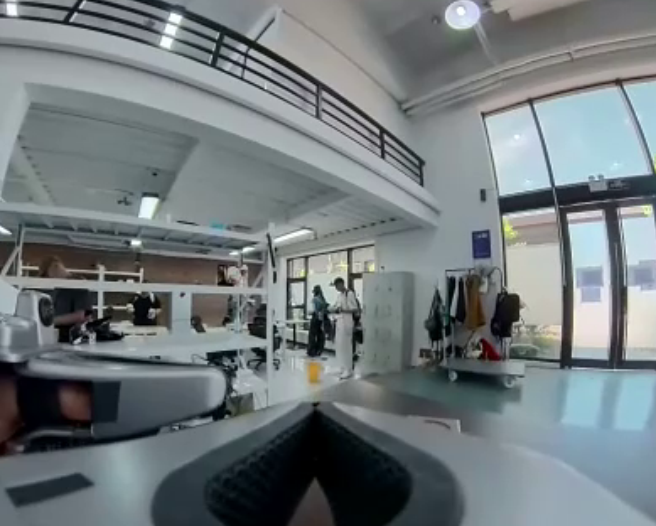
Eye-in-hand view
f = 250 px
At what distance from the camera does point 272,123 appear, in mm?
2062 mm
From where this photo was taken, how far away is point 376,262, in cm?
531.4 cm
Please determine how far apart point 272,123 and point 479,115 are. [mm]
4116 mm
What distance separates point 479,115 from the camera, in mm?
4009 mm
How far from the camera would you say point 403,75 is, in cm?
450.6 cm
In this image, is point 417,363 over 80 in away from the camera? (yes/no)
yes
